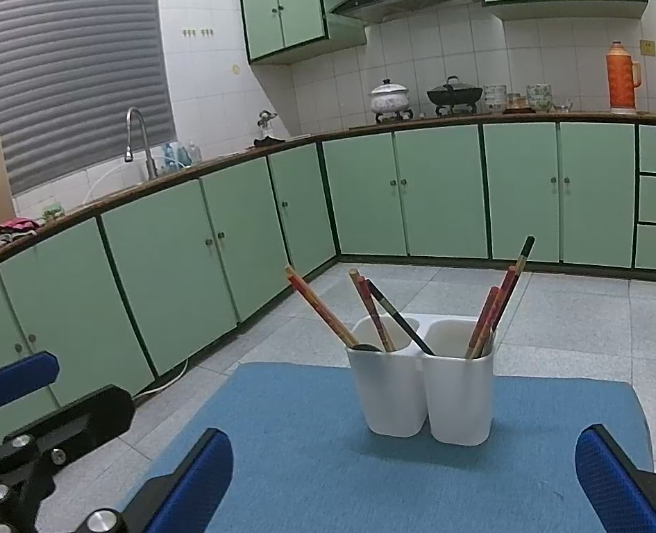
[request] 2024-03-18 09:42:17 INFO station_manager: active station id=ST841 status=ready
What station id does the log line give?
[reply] ST841
[request] How far off is the white two-compartment utensil holder at x=424, y=388 from the blue mat at x=405, y=530?
[reply] 0.15 m
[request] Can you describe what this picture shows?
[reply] A robot gripper's blue and black fingers reach over a blue surface where a white two-part holder stands with several sticks in it, in a kitchen with green cabinets.
[request] Straight-line distance, the spot at pixel x=219, y=113 to the spot at pixel x=100, y=451?
[reply] 1.98 m
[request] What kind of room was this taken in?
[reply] It was taken in a kitchen.
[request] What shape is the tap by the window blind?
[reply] A tall curved arch
[request] If I drew a straight line from the spot at pixel x=126, y=300 to the spot at pixel x=289, y=438, how long would it be?
[reply] 1.27 m
[request] As seen in the photo, which lies farther from the camera: the white two-compartment utensil holder at x=424, y=388 or the spot at pixel x=100, y=451?
[reply] The spot at pixel x=100, y=451
